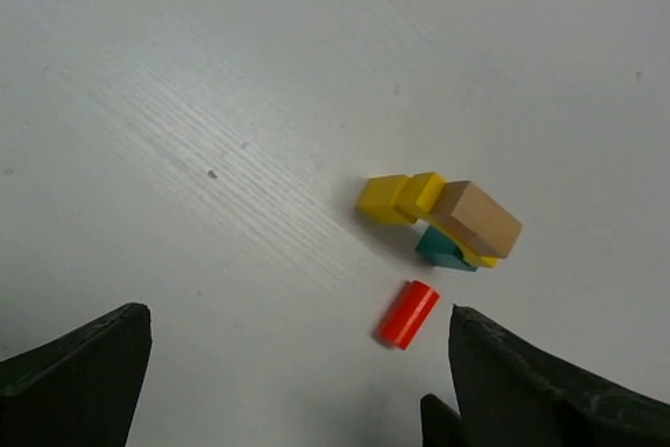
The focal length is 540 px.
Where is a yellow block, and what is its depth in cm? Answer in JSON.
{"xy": [419, 195], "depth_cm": 33.5}
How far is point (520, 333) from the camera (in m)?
0.469
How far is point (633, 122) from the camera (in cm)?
50.0
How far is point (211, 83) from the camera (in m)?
0.354
